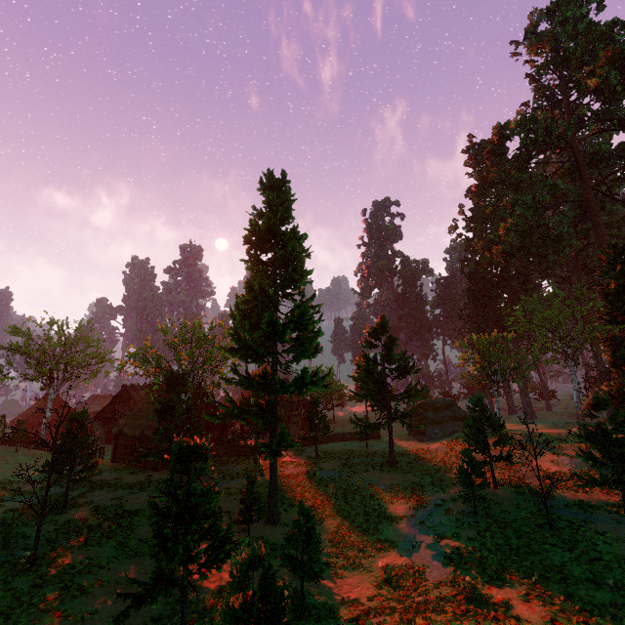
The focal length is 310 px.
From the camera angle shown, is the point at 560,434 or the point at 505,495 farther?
the point at 560,434

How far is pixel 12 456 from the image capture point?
114 feet

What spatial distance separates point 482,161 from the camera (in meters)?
48.0

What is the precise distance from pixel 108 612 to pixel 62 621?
1403 millimetres

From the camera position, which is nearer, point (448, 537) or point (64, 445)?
point (448, 537)

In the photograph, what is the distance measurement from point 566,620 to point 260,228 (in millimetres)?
23453

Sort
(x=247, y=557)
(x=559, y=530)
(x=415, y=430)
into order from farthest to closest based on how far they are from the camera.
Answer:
(x=415, y=430) → (x=559, y=530) → (x=247, y=557)

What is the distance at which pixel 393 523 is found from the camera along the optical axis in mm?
19828

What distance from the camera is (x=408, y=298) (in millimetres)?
72625

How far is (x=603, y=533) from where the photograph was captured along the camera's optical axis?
14.5 m

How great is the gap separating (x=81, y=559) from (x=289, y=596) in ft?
32.9

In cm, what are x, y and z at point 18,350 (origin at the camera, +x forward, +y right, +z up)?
(3731, -3516, -449)

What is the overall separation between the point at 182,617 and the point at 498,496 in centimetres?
1895

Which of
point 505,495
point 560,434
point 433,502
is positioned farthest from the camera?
point 560,434

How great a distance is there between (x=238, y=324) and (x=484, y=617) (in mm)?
18143

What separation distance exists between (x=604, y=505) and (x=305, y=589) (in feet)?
56.9

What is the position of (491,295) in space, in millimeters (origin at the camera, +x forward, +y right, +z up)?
(50750, 29102, 2775)

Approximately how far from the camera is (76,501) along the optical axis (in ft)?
70.9

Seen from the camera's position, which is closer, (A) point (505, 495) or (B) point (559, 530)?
(B) point (559, 530)

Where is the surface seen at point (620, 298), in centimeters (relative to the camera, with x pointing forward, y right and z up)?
(2220, 2189, 101)

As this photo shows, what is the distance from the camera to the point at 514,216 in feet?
138

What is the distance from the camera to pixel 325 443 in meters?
40.3

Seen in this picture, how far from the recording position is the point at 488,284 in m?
51.4
